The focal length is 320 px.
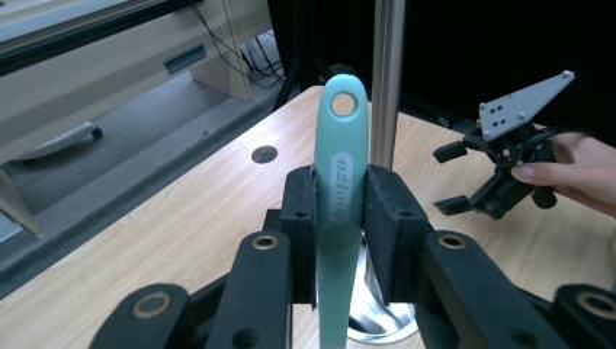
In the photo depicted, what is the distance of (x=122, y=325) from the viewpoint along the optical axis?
52mm

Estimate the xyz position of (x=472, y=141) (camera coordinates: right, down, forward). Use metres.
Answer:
(0.212, -0.042, 0.404)

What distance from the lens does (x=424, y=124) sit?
599 mm

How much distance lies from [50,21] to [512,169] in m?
1.376

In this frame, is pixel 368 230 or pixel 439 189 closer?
pixel 368 230

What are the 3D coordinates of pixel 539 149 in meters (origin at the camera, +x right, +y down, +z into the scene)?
(0.237, -0.026, 0.320)

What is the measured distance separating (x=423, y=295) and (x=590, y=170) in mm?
340

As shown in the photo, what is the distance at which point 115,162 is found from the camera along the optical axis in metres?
1.553

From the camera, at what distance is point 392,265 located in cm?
8.0

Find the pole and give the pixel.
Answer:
(388, 80)

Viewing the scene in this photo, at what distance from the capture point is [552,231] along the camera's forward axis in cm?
41.2

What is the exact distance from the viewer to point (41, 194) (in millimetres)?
1441

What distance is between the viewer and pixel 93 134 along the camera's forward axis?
1.693 meters

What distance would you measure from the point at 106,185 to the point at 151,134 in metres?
0.375

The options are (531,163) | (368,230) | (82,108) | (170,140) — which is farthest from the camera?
(170,140)

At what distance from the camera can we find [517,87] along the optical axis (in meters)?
1.242

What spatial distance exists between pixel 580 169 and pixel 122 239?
587 mm

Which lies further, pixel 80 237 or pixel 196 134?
pixel 196 134
